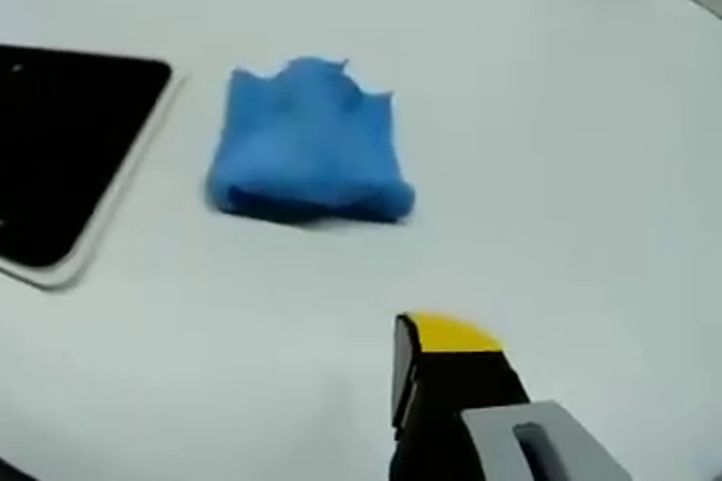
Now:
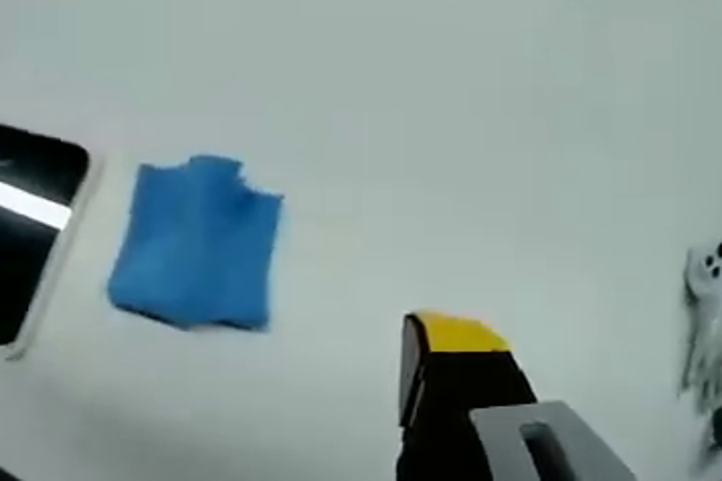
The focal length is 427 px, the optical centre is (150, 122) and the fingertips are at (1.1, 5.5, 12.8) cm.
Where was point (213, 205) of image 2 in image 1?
[324, 100]
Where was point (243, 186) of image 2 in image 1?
[352, 84]
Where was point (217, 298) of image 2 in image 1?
[354, 173]
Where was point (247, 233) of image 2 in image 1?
[365, 123]
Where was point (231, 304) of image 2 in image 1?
[371, 180]
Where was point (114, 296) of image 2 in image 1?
[217, 186]
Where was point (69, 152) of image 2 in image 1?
[146, 68]
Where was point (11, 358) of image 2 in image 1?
[59, 286]
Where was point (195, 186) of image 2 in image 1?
[299, 85]
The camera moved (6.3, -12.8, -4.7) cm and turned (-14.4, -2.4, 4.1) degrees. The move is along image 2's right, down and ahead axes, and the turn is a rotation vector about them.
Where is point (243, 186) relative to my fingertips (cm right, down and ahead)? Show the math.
Match in image 1: (352, 84)
Lens distortion: large, but it has little effect on this depth
With the camera's turn undone = (352, 84) rotated by (14.4, 2.4, -4.1) degrees = (380, -48)
Shift in y = -48 - 186 = -234 px
Pixels from centre = -48 - 122 = -170 px
Depth = (focal length · move down - pixels from centre · move ahead) / shift = (427 · (-12.8) - (-170) · (-4.7)) / (-234) = (-5465.6 - 799) / (-234) = -6264.6 / (-234) = 26.8 cm
Right of the camera ≈ 6.0 cm
Down from the camera ≈ 4.2 cm
Offset = (right, down, depth) - fingertips = (6.0, 4.2, 26.8) - (1.1, 5.5, 12.8) = (4.9, -1.3, 14.0) cm
Between the fingers? no
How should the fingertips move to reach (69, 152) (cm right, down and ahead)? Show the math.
Match in image 1: (146, 68)
Lens distortion: small
With the camera's turn undone = (146, 68) rotated by (14.4, 2.4, -4.1) degrees = (156, -47)
Shift in y = -47 - 152 = -199 px
Pixels from centre = -47 - 122 = -169 px
Depth = (focal length · move down - pixels from centre · move ahead) / shift = (427 · (-12.8) - (-169) · (-4.7)) / (-199) = (-5465.6 - 794.3) / (-199) = -6259.9 / (-199) = 31.5 cm
Right of the camera = (x - centre x) · depth / focal length = (69 - 150) · 31.5 / 427 = -6.0 cm
Down from the camera = (y - centre y) · depth / focal length = (152 - 122) · 31.5 / 427 = 2.2 cm
Offset = (right, down, depth) - fingertips = (-6.0, 2.2, 31.5) - (1.1, 5.5, 12.8) = (-7.1, -3.3, 18.7) cm
Between the fingers? no
